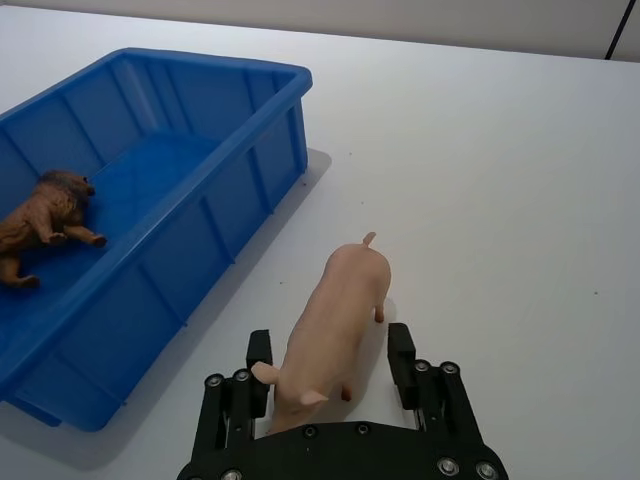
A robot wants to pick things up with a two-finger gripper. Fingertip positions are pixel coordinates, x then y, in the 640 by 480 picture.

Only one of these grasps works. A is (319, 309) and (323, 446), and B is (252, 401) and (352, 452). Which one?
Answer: B

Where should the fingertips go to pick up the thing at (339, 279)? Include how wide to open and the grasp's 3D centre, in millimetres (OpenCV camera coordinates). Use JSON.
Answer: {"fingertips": [[288, 326], [386, 367]], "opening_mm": 50, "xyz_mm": [8, 49, 182]}

